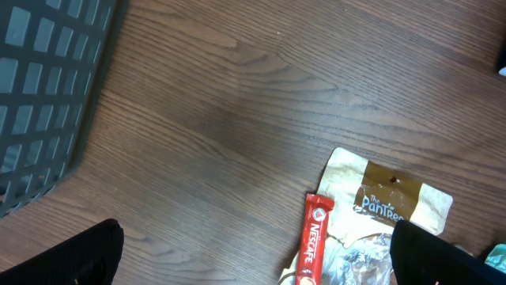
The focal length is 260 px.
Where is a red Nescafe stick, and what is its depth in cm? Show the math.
Pixel: (319, 203)
Edges: (301, 239), (324, 242)
Size in pixels = √((324 - 301)² + (242 - 239)²) = 23 px
Real size ≈ 2.7 cm
Depth = focal length · real size / size in pixels = 260 · 2.7 / 23 = 30.5 cm
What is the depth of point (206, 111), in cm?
32.1
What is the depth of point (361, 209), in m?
0.30
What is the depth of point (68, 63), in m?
0.24
